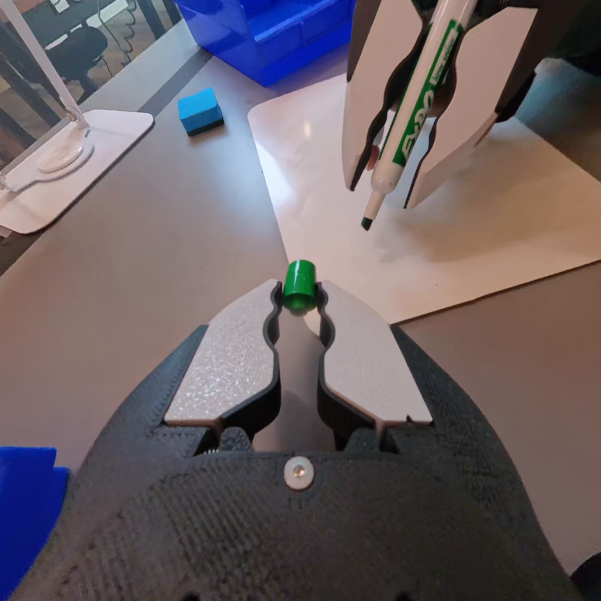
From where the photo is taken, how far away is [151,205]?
0.880 feet

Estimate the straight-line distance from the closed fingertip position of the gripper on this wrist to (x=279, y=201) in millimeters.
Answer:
124

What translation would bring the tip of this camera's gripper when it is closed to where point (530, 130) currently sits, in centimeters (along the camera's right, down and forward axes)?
(19.8, -13.7, 7.2)

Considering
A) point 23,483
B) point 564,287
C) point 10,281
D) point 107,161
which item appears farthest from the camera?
point 107,161

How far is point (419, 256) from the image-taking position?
182mm

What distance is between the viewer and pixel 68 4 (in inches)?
50.09

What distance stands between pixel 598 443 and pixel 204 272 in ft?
0.85

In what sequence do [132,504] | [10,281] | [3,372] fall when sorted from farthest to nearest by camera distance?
[10,281]
[3,372]
[132,504]

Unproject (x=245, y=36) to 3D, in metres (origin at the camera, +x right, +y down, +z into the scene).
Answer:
(-0.064, -0.309, 0.295)

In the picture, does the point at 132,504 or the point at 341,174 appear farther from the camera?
the point at 341,174

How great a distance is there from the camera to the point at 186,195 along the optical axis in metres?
0.27

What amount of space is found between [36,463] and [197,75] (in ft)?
1.68

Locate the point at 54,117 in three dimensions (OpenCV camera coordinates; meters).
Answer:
(-1.389, -1.035, 1.427)

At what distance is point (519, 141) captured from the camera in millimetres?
214

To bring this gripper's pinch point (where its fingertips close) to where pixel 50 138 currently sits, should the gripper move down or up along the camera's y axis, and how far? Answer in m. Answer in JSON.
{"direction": "up", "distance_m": 0.234}

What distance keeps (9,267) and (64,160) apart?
157 mm

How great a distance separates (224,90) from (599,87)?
41.0cm

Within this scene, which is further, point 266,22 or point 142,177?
point 266,22

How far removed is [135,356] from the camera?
0.19 meters

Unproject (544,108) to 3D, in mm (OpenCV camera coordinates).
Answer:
(218, -171, 225)

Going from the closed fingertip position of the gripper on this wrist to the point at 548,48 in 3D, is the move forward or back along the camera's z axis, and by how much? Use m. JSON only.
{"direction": "back", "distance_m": 0.030}

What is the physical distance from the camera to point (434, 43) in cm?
12.6

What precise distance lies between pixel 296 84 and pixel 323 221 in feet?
0.79

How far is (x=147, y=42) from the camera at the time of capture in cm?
236.3

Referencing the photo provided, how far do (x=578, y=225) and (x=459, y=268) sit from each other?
0.275 feet

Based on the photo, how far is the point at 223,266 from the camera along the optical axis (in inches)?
8.37
